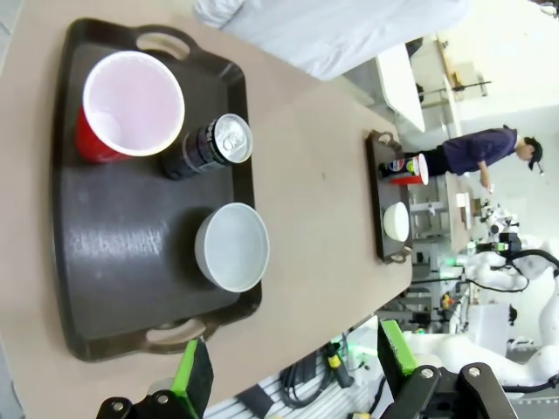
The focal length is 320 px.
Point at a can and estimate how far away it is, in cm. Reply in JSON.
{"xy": [220, 144], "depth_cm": 30.1}
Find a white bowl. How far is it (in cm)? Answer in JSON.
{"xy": [231, 249], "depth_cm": 43.4}
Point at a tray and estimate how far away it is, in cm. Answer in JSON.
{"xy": [127, 222], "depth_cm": 33.3}
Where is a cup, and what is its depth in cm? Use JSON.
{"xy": [131, 117], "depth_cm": 31.3}
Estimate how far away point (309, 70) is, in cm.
66.8
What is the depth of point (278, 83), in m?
0.579
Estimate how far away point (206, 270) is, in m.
0.371
